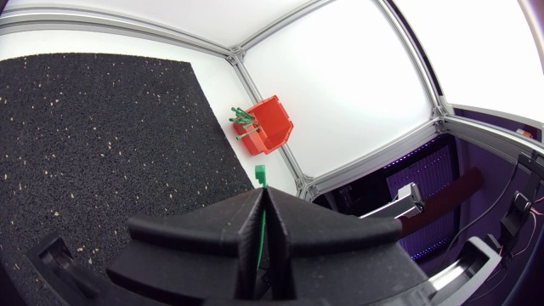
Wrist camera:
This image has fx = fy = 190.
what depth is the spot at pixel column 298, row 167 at 87.7cm
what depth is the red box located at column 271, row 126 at 75.6cm
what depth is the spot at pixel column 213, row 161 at 42.8cm
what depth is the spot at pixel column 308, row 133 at 84.1cm
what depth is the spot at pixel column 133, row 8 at 30.3cm
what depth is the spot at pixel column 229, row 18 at 58.7cm
